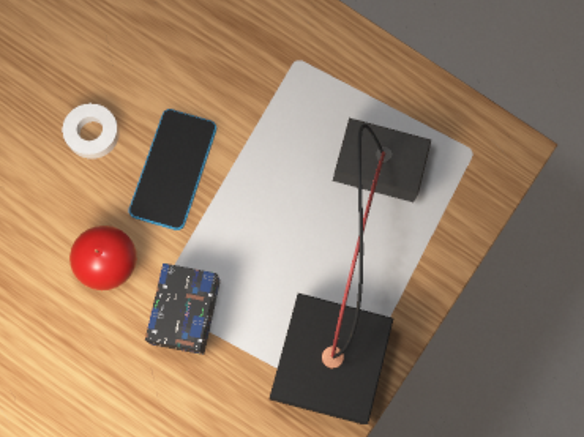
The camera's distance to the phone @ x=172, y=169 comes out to 113 centimeters.
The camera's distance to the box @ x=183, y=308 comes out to 103 centimeters.
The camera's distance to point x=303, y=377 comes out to 101 centimeters.
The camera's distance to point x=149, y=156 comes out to 113 centimeters.
